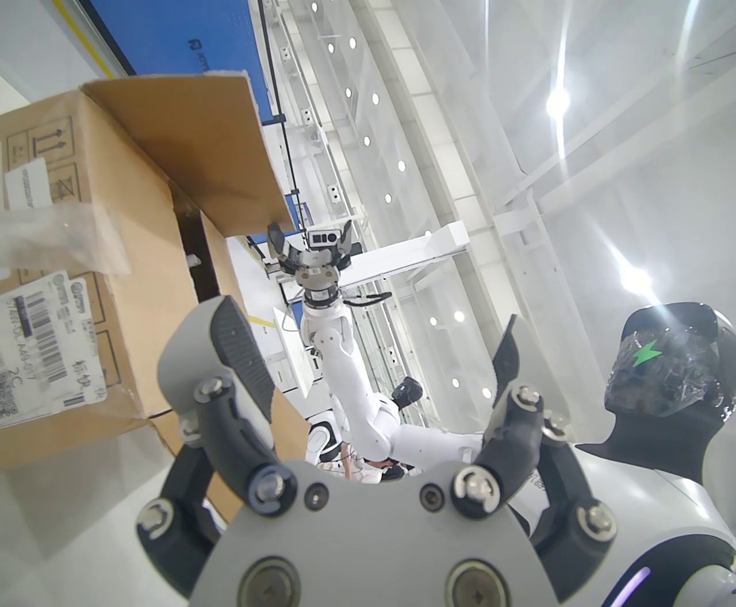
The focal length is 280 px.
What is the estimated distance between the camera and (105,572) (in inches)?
9.09

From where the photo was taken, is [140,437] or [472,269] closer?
[140,437]

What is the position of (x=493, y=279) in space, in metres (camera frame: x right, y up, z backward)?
(2.772, 0.561, -6.481)

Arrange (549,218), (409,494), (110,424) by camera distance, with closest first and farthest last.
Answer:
(409,494)
(110,424)
(549,218)

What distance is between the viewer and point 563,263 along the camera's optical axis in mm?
5464

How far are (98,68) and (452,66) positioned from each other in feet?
20.019

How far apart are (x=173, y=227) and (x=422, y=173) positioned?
709.7cm

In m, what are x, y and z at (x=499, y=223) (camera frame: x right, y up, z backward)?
(2.833, 1.812, -6.265)

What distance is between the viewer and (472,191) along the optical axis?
6235 mm

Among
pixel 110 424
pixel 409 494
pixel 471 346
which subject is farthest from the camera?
pixel 471 346

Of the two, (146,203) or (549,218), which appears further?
(549,218)

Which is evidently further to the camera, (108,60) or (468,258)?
(468,258)

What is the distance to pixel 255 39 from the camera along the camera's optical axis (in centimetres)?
186.8

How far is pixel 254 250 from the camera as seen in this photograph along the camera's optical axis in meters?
5.382

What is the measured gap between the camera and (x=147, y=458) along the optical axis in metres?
0.349

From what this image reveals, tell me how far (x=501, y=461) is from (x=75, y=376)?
0.731 feet

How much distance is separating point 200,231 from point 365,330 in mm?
7523

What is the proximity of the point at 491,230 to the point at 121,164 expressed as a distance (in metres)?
7.086

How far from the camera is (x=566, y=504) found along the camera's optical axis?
0.211ft

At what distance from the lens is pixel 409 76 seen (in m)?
5.774

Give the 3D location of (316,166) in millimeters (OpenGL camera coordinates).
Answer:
(-1493, 3412, -6779)

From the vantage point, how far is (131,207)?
205 millimetres

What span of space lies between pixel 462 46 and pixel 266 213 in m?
6.852
